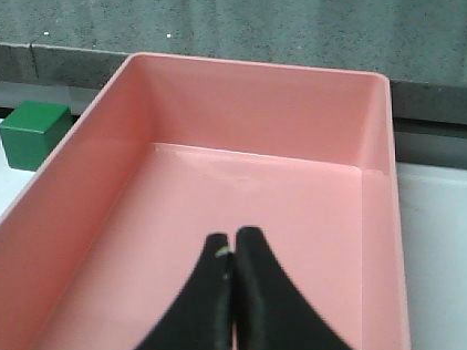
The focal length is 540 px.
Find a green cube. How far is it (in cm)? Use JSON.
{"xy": [35, 125], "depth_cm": 51.0}
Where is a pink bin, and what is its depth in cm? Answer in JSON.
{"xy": [190, 147], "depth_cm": 55.7}
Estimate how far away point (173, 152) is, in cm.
55.1
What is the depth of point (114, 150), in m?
0.479
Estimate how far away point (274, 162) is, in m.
0.541
